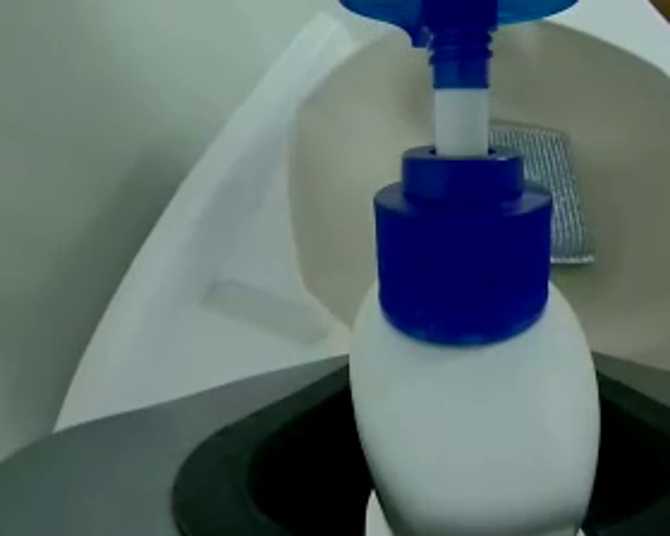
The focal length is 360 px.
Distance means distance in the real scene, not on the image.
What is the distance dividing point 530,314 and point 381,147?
229 mm

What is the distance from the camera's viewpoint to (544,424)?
6.2cm

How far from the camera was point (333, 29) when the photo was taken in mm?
320

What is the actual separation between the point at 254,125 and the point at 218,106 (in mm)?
168

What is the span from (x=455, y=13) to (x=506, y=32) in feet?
0.901

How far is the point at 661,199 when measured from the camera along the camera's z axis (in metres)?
0.198

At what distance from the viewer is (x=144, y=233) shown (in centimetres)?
37.6

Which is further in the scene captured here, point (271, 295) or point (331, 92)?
point (271, 295)

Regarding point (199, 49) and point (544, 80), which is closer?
point (544, 80)

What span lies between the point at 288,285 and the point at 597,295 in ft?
0.722

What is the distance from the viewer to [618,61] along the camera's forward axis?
206 mm

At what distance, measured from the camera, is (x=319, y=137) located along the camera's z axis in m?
0.221

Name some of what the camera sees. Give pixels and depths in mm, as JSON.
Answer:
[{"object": "scrubber", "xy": [568, 209], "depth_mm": 241}, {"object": "white pump bottle", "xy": [467, 379], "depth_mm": 71}]

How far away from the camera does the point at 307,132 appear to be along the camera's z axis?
0.698ft

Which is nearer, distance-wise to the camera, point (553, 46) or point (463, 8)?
point (463, 8)

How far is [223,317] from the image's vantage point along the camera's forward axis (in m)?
0.259

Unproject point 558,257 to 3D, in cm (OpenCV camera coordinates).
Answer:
(15.9, -0.2, 23.0)

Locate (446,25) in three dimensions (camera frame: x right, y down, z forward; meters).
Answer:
(0.019, -0.046, 0.057)
